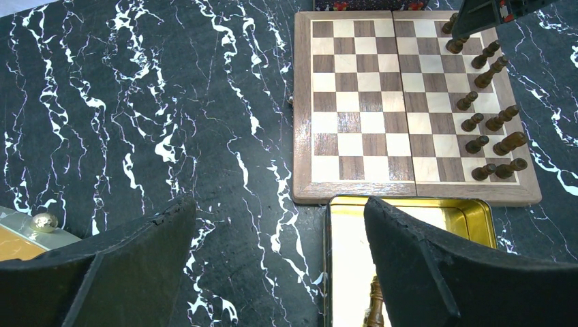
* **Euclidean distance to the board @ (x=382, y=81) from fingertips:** 30.7 centimeters.
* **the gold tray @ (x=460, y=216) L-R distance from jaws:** 21.0 centimeters to the right.
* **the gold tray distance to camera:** 34.4 centimeters.
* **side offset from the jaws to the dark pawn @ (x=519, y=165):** 26.0 centimeters to the right.
